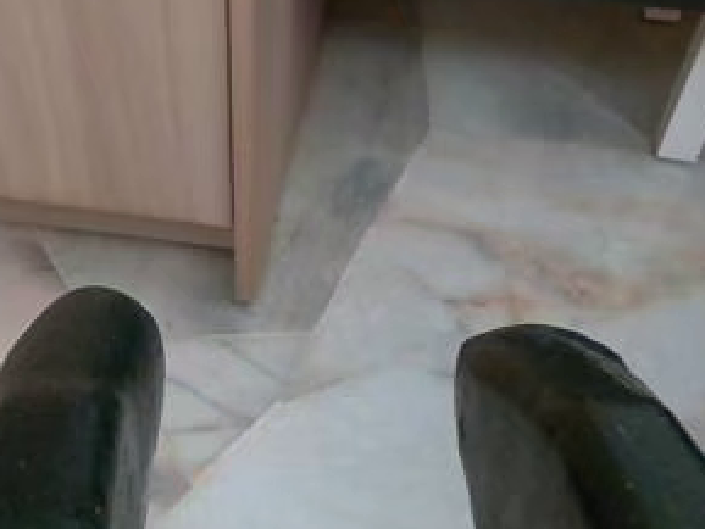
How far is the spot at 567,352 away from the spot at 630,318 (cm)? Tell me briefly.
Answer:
Going straight from the spot at 567,352 to the spot at 630,318 covers 81.6 centimeters.
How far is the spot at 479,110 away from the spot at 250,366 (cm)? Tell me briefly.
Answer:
Going straight from the spot at 479,110 to the spot at 250,366 covers 40.0 centimeters.
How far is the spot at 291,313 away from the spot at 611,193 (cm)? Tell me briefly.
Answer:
Going straight from the spot at 291,313 to the spot at 611,193 covers 34.0 centimeters.
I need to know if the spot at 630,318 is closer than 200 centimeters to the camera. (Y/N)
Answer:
Y
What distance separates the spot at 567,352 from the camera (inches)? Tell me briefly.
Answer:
Looking through the camera, the spot at 567,352 is about 3.5 inches away.
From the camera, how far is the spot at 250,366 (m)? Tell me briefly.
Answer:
The estimated depth of the spot at 250,366 from the camera is 0.806 meters.
